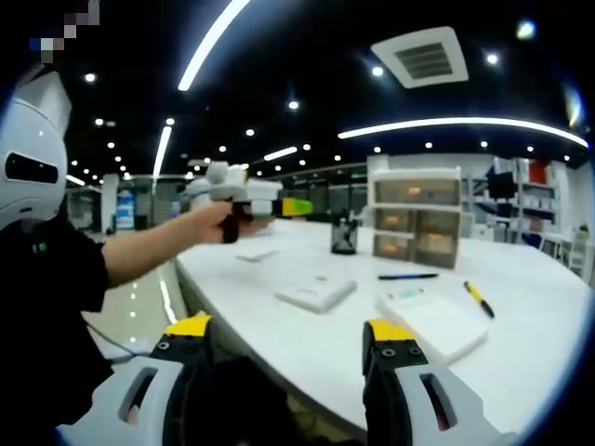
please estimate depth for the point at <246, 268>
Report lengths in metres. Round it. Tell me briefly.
Somewhere near 0.4 m.

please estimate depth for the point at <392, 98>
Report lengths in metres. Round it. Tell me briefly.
Somewhere near 2.4 m.

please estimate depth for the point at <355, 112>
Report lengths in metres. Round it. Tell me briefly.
Somewhere near 3.2 m.

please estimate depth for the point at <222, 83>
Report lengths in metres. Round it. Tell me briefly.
Somewhere near 2.3 m.

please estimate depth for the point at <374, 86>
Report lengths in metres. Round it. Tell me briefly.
Somewhere near 2.2 m.

